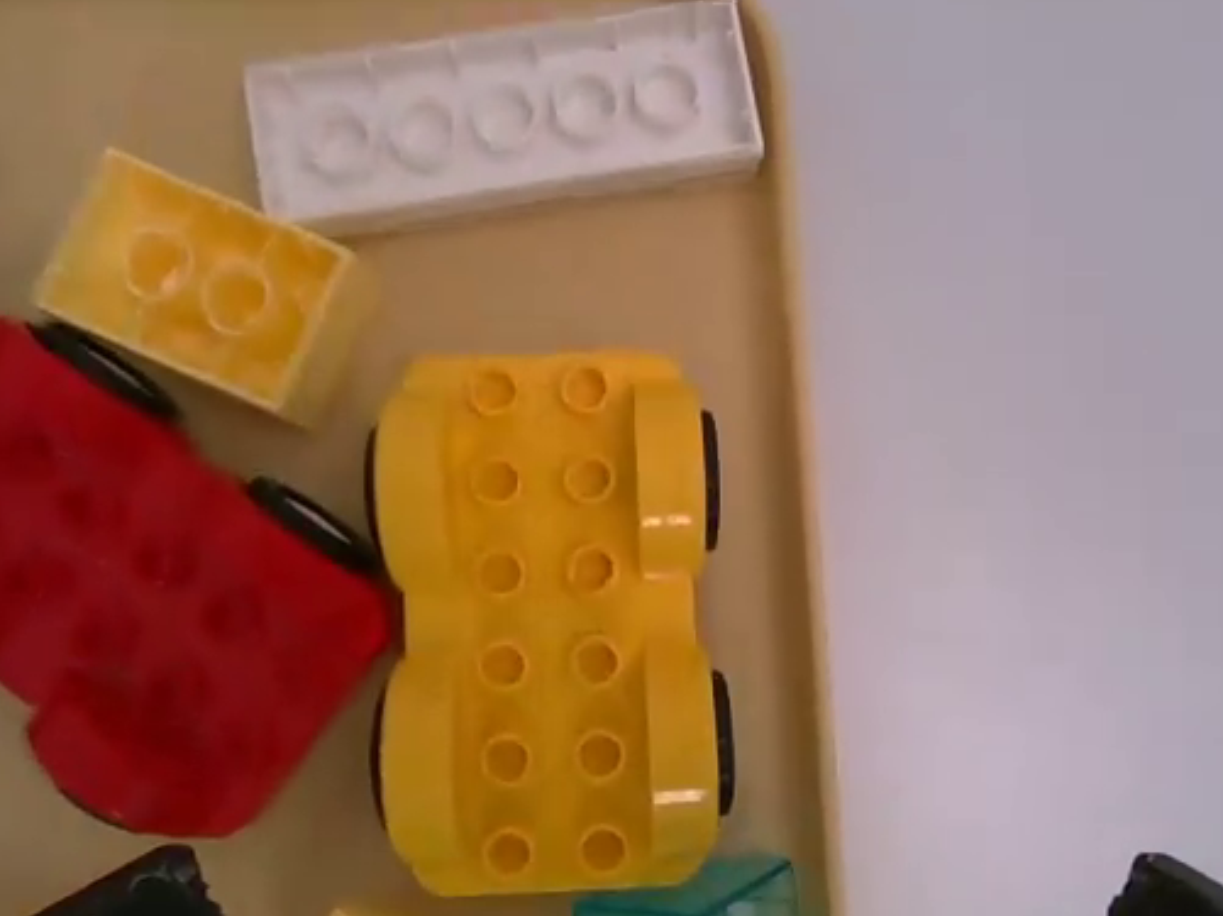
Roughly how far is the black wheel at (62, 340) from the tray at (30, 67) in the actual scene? 0.071 metres or so.
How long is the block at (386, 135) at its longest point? Around 0.096 metres, longest side.
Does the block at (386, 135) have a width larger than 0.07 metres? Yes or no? No
